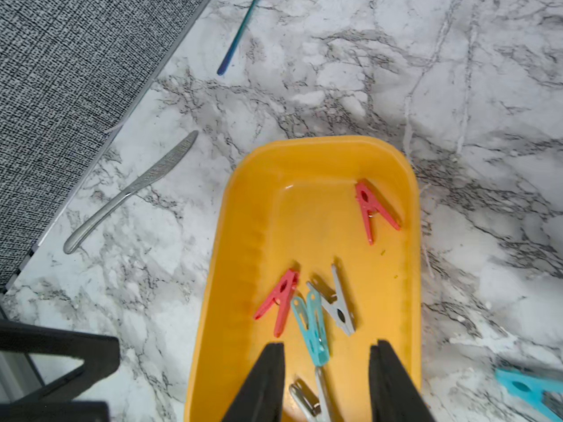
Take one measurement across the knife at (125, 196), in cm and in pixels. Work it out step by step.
Real span ≈ 22.1 cm
Edge pixels: (63, 249), (195, 139)
Apparent span = √((195 - 63)² + (249 - 139)²) = 172 px
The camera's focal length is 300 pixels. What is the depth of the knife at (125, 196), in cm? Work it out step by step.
Depth = focal length × real span / apparent span = 300 × 22.1 / 172 = 38.5 cm
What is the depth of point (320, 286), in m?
0.278
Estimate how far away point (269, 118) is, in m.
0.355
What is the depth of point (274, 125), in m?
0.351
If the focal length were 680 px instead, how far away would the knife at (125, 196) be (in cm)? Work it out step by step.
Depth = focal length × real span / apparent span = 680 × 22.1 / 172 = 87.4 cm
